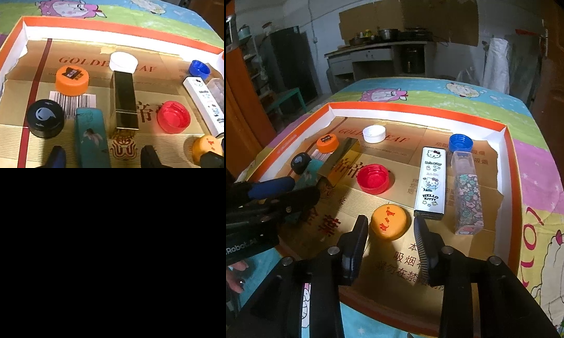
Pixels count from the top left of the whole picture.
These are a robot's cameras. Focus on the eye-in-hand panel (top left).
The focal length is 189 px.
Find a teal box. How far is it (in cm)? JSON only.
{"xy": [96, 160], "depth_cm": 12.2}
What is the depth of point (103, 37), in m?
0.232
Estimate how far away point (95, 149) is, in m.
0.127
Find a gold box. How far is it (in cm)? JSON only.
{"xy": [123, 102], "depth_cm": 14.9}
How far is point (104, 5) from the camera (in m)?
0.345
